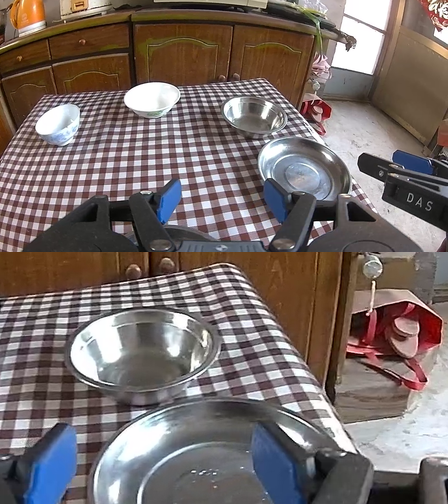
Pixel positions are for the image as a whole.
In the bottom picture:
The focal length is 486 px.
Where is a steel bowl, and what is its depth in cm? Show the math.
Location: (141, 354)
Endpoints: (66, 362), (219, 352)
Size in pixels = sqrt((219 - 66)**2 + (362 - 352)**2) = 153 px
Actual size ~ 16.2 cm
Distance = focal length * actual size / size in pixels = 486 * 16.2 / 153 = 51.5 cm
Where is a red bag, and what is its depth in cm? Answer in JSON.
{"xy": [396, 336], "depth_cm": 112.3}
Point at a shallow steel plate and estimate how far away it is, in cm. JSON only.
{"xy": [199, 493], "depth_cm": 38.6}
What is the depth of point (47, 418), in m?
0.489
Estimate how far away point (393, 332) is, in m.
1.124
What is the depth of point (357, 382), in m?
1.071
